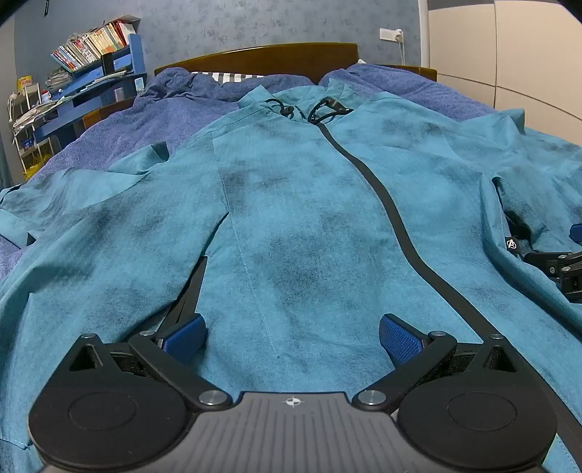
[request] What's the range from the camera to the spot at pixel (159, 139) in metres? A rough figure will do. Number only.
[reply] 0.65
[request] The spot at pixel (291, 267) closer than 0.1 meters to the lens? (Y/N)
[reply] N
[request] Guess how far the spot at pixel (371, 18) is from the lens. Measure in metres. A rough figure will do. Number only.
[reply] 1.42
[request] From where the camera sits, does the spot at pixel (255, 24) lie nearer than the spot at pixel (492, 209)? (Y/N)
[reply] N
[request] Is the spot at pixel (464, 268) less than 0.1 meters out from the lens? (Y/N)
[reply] N
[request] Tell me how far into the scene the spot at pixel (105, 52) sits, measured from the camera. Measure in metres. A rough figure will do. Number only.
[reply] 1.16
